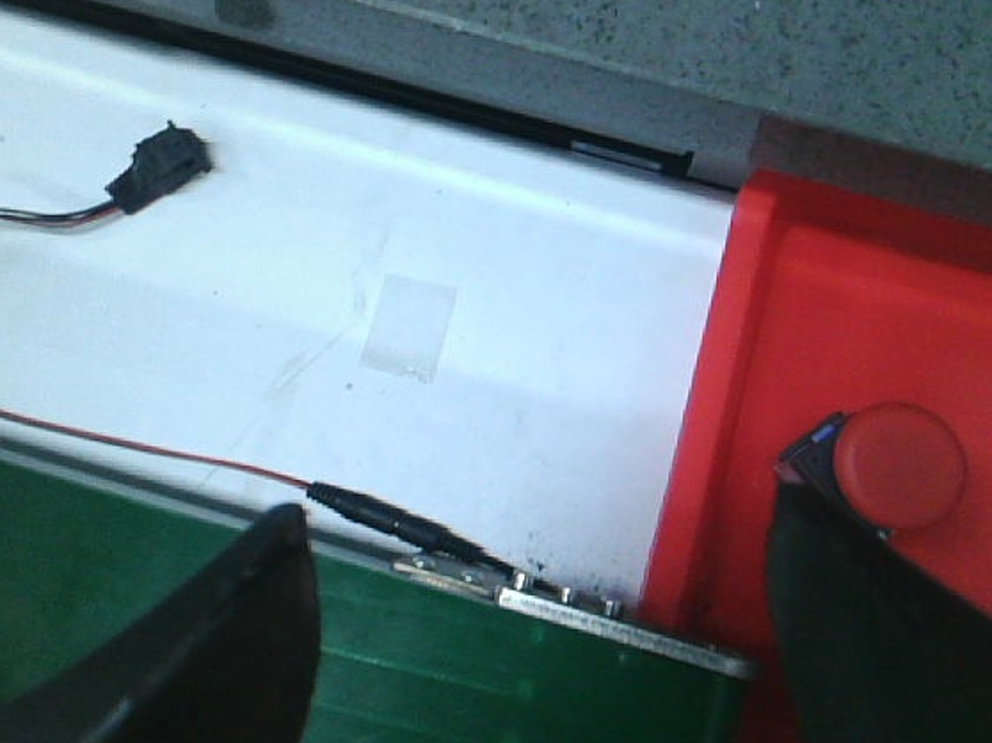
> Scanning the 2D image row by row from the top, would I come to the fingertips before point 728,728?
yes
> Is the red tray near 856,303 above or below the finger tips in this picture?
above
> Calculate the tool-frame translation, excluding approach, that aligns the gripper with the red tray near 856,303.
123 mm right, then 44 mm down
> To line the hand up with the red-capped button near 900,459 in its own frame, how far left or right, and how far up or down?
105 mm right, then 58 mm down
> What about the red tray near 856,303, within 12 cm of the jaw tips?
no
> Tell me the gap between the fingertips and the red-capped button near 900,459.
~179 mm
